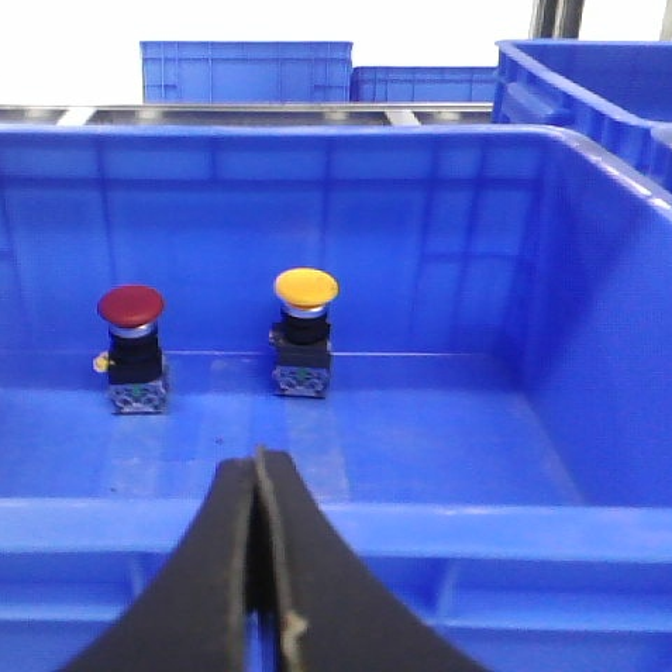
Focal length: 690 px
1. From the camera's view, is it untrue that the yellow button seen at (303, 290) is not to the right of the red button seen at (131, 307)? Return JSON.
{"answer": "yes"}
2. For the red button seen at (131, 307) to come late in a sideways sweep across the picture, which side should the sweep start on, left or right? Return JSON.
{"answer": "right"}
